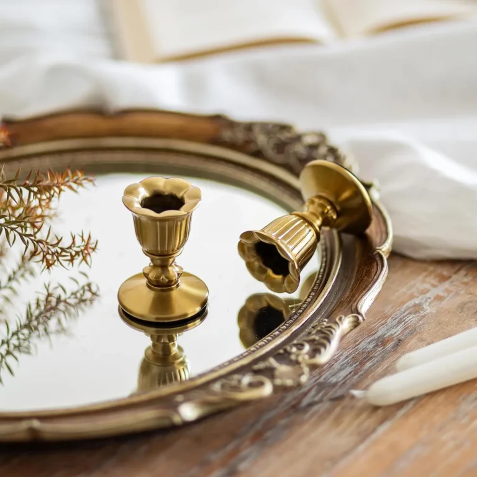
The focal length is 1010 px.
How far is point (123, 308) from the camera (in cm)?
48.1
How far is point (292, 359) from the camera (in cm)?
42.6
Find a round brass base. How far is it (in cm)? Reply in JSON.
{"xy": [163, 299], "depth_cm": 48.2}
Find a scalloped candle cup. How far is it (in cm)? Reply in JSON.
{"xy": [162, 212], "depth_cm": 46.3}
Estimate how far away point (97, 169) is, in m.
0.619
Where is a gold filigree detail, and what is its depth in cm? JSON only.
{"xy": [273, 369], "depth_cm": 42.1}
